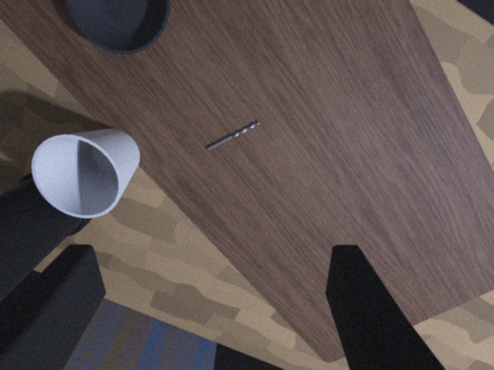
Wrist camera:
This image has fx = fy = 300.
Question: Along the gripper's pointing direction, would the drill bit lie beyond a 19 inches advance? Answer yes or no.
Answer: no

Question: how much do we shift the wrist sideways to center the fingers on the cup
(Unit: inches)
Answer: left 6.8 inches

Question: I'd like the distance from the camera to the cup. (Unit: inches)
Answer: about 13.2 inches

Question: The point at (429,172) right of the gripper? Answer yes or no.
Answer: yes

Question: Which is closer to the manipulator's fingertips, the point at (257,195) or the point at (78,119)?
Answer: the point at (257,195)

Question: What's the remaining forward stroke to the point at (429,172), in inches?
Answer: about 9.8 inches

